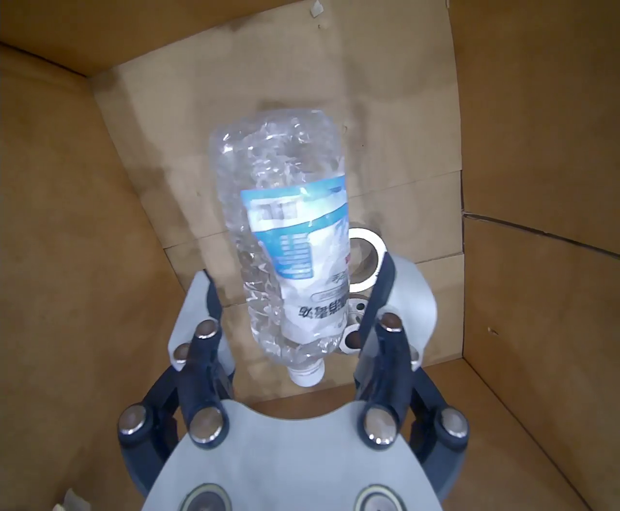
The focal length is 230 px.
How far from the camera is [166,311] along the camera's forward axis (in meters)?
0.16

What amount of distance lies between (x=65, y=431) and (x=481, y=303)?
252mm

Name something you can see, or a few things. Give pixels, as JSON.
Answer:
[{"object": "white ring", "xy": [364, 256]}, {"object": "crumpled clear water bottle", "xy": [286, 218]}]

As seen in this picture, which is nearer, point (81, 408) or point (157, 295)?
point (81, 408)

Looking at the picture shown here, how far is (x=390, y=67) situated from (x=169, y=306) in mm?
216

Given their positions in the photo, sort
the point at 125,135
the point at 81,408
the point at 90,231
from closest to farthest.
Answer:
1. the point at 81,408
2. the point at 90,231
3. the point at 125,135

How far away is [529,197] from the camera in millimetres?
114

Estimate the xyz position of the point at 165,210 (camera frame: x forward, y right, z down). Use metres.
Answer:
(0.165, -0.101, -0.030)

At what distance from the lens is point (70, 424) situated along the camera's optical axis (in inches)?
3.35

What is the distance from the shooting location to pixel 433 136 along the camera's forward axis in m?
0.15

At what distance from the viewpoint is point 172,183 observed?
15.8cm

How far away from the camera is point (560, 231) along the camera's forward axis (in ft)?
0.34

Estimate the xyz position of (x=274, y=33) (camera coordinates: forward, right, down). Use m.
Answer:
(0.130, -0.019, -0.130)

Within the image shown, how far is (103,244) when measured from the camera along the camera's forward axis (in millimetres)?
125

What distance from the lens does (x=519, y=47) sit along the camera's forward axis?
3.57 inches

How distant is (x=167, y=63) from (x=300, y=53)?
81 millimetres

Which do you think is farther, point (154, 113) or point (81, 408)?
point (154, 113)

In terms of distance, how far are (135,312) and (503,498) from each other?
25.1cm
